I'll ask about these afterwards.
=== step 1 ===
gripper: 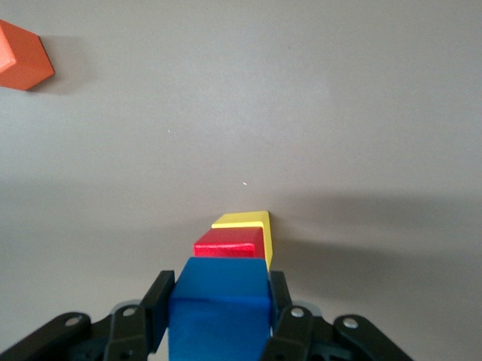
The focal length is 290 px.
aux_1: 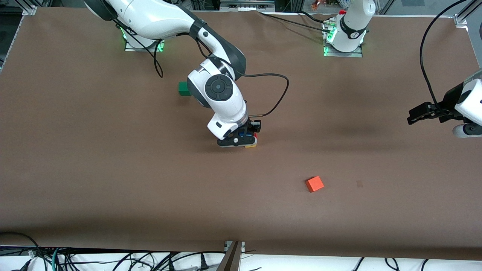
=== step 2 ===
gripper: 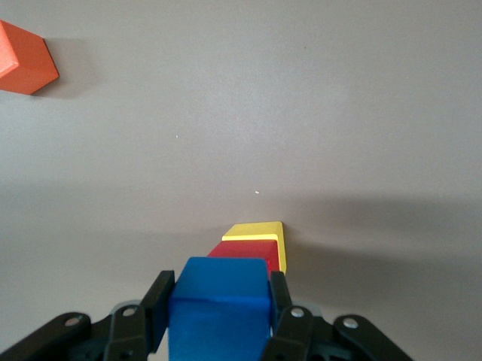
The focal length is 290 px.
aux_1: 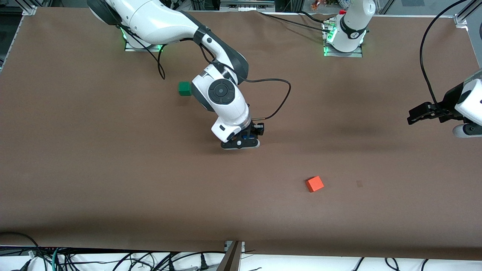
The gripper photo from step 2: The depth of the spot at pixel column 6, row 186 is 14.2 inches.
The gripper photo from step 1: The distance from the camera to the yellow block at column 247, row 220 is 11.0 inches.
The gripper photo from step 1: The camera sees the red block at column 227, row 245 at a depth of 8.5 inches.
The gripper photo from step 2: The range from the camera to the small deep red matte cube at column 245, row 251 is 8.6 inches.
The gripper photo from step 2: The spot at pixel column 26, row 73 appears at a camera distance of 11.5 inches.
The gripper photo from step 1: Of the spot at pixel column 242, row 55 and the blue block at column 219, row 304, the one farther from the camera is the spot at pixel column 242, row 55.
